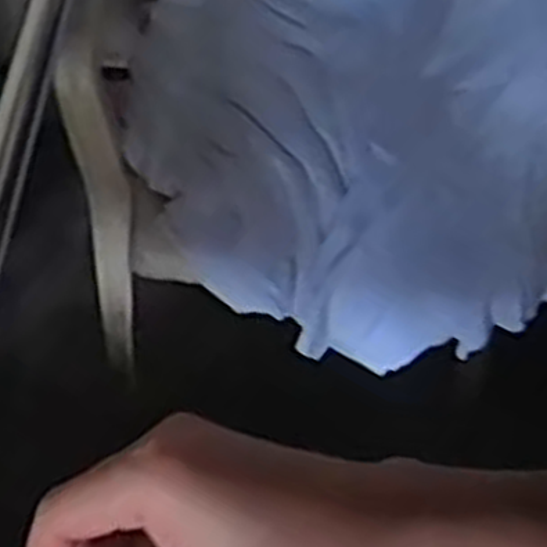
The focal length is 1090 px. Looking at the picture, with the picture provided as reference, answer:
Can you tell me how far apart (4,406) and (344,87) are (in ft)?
2.40

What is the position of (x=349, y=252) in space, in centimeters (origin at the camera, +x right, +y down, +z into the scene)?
(7.9, -2.2, 114.2)

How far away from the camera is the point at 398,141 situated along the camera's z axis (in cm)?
113.5

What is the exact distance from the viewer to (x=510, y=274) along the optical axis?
3.831 feet

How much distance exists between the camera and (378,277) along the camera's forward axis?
115.6 cm

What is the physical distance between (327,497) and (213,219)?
2.722 feet

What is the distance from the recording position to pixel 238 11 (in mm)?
1278

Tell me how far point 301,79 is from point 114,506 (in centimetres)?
91.1

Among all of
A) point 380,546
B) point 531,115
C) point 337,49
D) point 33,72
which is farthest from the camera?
point 337,49

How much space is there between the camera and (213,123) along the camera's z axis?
1.22 meters

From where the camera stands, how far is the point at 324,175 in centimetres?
114.2

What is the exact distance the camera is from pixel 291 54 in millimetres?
1255

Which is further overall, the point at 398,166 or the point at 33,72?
the point at 398,166

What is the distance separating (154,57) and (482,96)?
1.316 ft

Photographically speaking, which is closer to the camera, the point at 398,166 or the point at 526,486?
the point at 526,486

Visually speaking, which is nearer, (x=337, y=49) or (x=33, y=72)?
(x=33, y=72)

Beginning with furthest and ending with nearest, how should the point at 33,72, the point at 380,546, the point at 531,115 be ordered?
1. the point at 531,115
2. the point at 33,72
3. the point at 380,546

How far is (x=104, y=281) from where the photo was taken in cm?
138.6

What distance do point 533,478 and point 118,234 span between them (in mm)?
949

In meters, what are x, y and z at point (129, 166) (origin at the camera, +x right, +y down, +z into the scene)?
(-0.164, -0.121, 1.236)

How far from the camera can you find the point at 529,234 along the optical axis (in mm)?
1156

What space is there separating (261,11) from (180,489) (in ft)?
3.24

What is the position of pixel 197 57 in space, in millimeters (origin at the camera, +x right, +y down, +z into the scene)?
(-90, -254, 1271)
